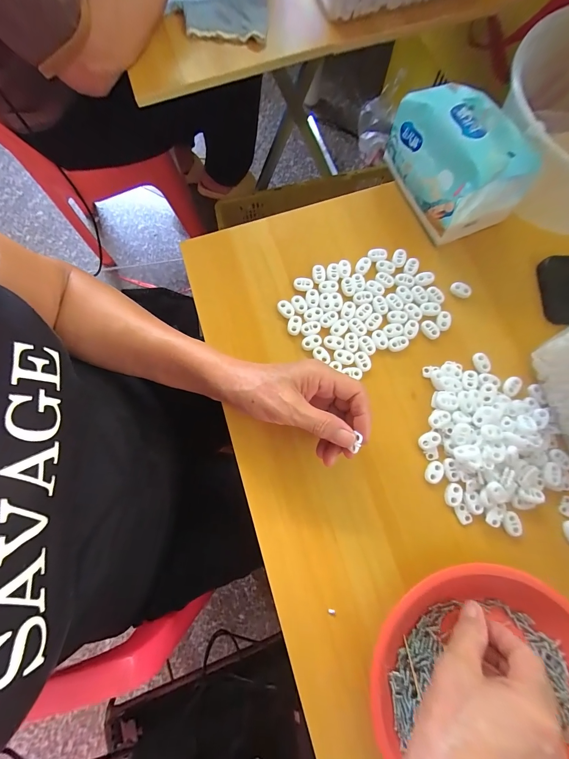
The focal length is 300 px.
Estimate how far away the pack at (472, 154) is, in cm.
33.0
